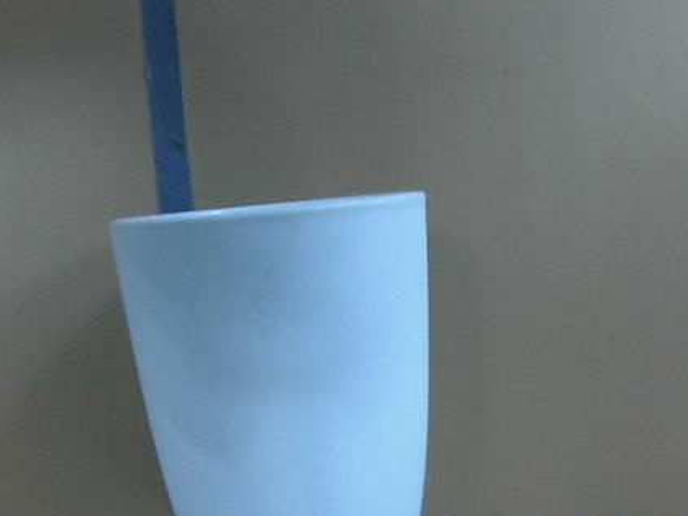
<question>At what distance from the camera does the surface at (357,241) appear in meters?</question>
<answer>0.159 meters</answer>
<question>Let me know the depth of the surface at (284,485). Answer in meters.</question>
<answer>0.165 meters</answer>
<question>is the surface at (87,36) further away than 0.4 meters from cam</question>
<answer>no</answer>
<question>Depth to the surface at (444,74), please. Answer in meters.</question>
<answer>0.243 meters</answer>
